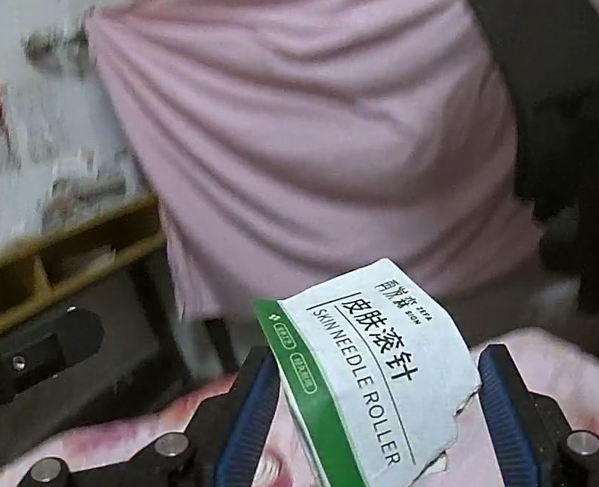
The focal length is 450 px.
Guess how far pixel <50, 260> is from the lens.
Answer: 107.2 cm
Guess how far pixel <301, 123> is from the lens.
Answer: 108.3 cm
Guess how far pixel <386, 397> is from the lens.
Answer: 10.0 cm
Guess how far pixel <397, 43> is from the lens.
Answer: 92.6 cm
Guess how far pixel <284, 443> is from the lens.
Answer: 32.0 cm
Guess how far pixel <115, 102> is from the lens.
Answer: 128.4 cm
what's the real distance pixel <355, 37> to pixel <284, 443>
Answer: 90.5 cm
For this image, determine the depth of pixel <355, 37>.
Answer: 95.7 cm
